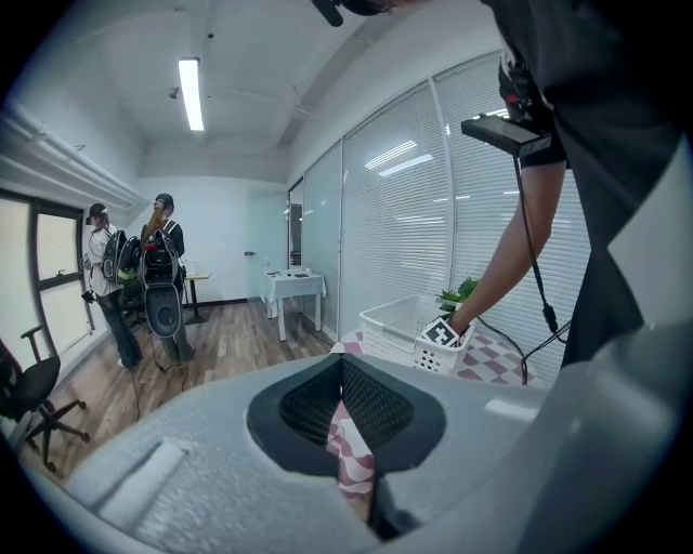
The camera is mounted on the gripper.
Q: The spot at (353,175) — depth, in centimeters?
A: 146.9 cm, roughly.
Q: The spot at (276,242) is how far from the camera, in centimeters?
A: Its depth is about 325.8 cm.
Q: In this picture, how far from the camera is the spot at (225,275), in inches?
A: Depth: 108.9 in.
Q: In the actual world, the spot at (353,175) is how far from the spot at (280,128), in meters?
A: Close to 2.294 m.
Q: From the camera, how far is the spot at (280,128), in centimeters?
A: About 230.2 cm.
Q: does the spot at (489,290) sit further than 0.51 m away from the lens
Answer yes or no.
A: No
